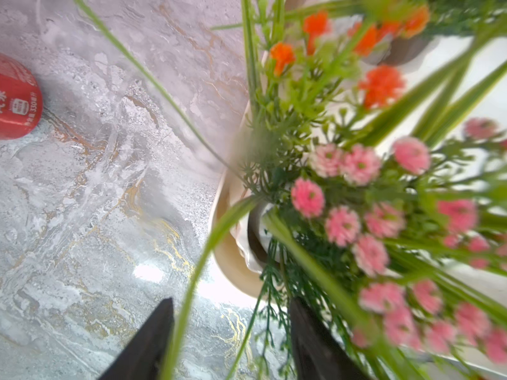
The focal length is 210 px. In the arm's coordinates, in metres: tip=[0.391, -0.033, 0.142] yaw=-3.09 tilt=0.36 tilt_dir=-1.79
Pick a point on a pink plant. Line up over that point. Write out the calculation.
Pink plant: at (308, 195)
Spot straight below the gripper: (220, 222)
Error right in the picture ≈ 0.021 m
Error up in the picture ≈ 0.051 m
Picture right, in the arm's axes = (cos(yaw), sin(yaw)) = (cos(-3.09), sin(-3.09)) = (-0.999, -0.052)
Picture up, in the arm's axes = (-sin(yaw), cos(yaw)) = (0.052, -0.999)
Move = error right × picture right + error up × picture up = 0.021 × (-0.999, -0.052) + 0.051 × (0.052, -0.999) = (-0.018, -0.052) m
Goal = tip + move = (0.391, -0.033) + (-0.018, -0.052) = (0.373, -0.085) m
Distance to move = √((-0.018)² + (-0.052)²) = 0.055 m
Lined up already (within 0.02 m)? 0.055 ≥ 0.02, so no
